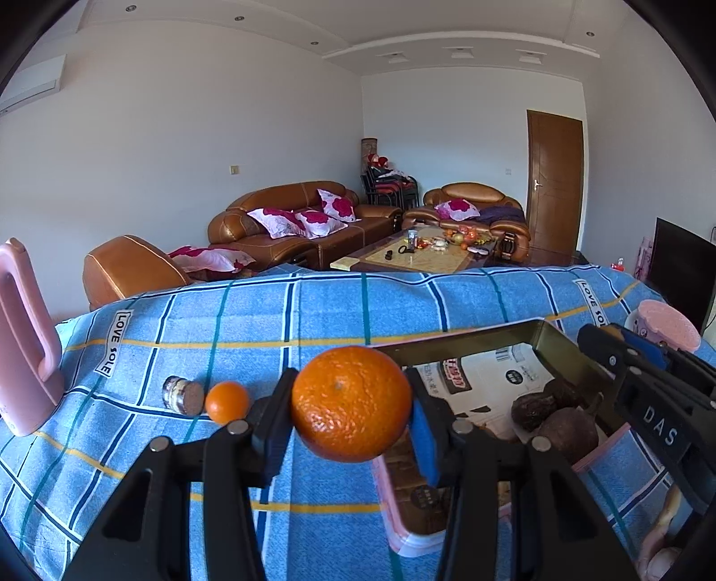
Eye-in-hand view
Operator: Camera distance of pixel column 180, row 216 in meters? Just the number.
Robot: 1.95
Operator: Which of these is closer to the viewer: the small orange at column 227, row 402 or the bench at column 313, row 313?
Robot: small orange
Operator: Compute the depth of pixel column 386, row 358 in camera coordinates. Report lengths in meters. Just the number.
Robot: 0.10
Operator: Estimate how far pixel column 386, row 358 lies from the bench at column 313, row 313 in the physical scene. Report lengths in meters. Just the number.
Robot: 0.18
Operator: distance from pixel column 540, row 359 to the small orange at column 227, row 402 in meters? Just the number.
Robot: 0.31
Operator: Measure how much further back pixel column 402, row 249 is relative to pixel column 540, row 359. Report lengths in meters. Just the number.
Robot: 1.44
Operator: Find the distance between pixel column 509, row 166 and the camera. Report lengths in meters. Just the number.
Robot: 3.11
